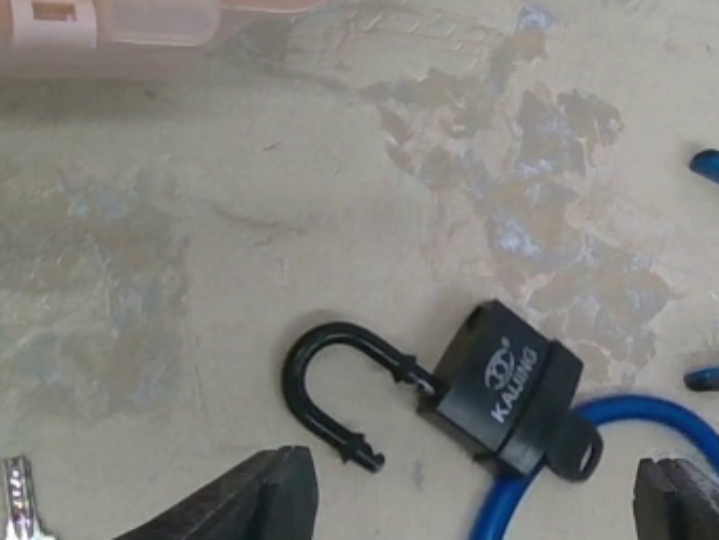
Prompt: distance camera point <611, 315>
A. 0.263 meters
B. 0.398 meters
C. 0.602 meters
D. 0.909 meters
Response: B.

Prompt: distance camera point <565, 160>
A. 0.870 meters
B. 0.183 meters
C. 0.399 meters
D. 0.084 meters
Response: C.

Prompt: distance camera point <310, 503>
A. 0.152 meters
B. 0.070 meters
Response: A.

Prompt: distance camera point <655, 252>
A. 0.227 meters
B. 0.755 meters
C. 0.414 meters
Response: C.

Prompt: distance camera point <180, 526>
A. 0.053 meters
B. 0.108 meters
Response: B.

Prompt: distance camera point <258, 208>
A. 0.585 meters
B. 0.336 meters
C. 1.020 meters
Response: B.

